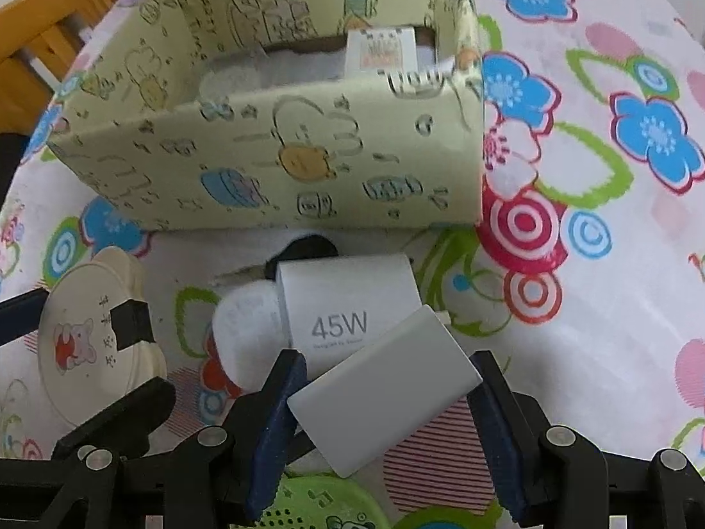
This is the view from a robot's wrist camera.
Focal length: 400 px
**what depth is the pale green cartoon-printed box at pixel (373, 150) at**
13.4 cm

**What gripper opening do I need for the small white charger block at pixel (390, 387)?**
2.5 cm

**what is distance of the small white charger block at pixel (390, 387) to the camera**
9.5 cm

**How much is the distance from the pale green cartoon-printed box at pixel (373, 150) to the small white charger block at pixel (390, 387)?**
8.0 cm

